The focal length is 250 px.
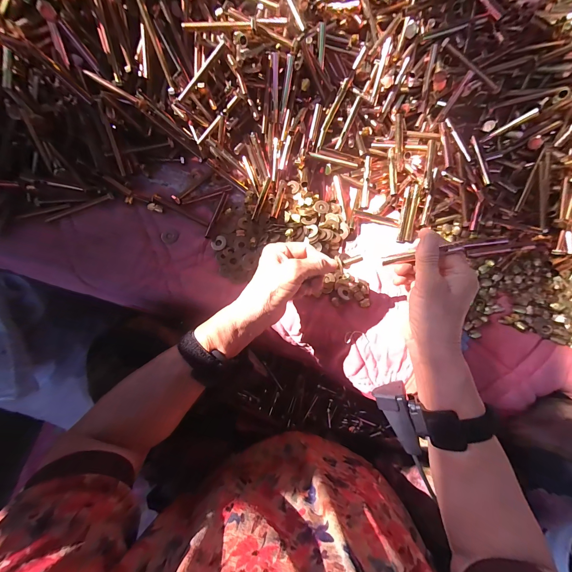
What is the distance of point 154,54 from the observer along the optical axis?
364 millimetres

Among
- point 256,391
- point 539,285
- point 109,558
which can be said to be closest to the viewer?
point 109,558

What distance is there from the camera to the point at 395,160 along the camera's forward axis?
416 millimetres

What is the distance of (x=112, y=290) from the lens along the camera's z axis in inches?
14.40

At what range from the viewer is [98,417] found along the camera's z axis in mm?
238

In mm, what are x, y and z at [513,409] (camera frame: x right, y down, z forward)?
(300, 163, 334)

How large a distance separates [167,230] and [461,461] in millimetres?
462

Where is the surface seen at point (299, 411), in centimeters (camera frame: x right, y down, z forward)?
(3.5, 31.0, 62.4)

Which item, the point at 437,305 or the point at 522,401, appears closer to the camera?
the point at 437,305

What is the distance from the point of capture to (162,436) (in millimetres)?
266

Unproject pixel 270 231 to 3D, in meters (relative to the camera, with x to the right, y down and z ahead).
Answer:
(-0.024, -0.084, 0.391)

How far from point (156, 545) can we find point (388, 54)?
67.3 centimetres

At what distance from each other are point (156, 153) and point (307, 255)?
13.65 inches

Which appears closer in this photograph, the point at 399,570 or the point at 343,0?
the point at 399,570

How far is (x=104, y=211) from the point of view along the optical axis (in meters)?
0.386

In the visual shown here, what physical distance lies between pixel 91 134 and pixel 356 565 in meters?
0.603

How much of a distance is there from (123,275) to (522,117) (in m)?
0.630

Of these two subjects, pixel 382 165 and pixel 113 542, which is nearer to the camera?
pixel 113 542

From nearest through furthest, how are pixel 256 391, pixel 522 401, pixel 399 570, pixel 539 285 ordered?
1. pixel 399 570
2. pixel 522 401
3. pixel 539 285
4. pixel 256 391

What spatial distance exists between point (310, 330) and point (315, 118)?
338 millimetres

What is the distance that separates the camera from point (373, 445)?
0.442m

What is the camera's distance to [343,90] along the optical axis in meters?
0.407

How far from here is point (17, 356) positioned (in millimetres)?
475
